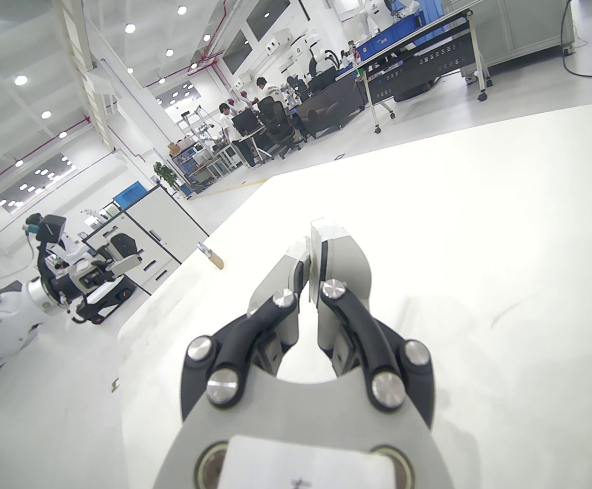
> In this picture, how far from the camera is the surface at (184,94)? Report lengths in meters.
5.15 m
> depth of the surface at (185,102)
Report lengths in meters.
5.19 m
> Tell me the distance between the camera and the surface at (116,68). Report lengths in meters.
3.62 m
> What's the range from the camera to the surface at (547,270)? Report lengths in meters.
0.14 m
